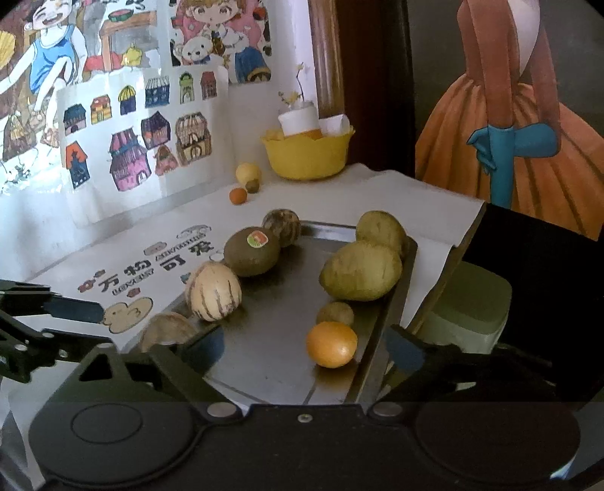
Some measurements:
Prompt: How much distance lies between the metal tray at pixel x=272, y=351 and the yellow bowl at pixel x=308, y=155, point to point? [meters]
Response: About 0.418 m.

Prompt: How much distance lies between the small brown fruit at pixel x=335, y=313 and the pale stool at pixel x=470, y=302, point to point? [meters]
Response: About 0.544 m.

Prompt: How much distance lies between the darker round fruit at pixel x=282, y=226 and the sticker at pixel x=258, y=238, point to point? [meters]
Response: About 0.050 m.

